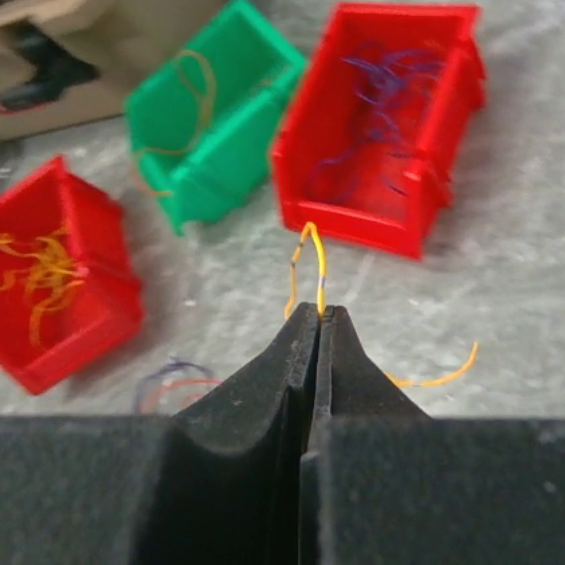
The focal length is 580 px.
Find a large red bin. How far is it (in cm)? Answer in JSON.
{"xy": [426, 28], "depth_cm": 43.9}
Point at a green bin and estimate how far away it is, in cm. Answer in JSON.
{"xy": [200, 122], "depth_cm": 56.9}
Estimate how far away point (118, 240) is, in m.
0.552
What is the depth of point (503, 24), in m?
0.490
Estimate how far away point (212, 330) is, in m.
0.491
